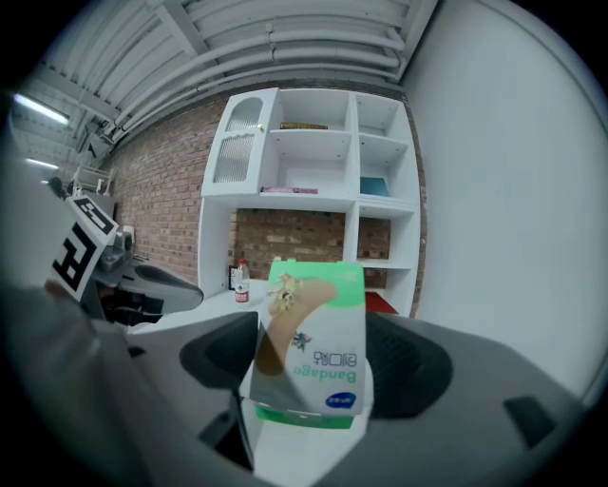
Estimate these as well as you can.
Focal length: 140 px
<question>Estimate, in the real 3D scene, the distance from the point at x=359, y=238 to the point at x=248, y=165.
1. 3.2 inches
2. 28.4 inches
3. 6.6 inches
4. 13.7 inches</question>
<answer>2</answer>
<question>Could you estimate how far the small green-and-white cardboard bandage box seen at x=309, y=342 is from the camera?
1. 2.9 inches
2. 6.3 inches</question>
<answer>1</answer>
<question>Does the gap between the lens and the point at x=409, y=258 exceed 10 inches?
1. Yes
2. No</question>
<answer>1</answer>
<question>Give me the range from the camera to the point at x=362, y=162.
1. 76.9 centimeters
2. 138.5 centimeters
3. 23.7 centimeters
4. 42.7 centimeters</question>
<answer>1</answer>
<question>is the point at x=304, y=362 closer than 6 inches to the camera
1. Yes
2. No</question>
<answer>1</answer>
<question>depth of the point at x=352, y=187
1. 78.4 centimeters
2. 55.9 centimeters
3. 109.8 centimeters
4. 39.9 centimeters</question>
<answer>2</answer>
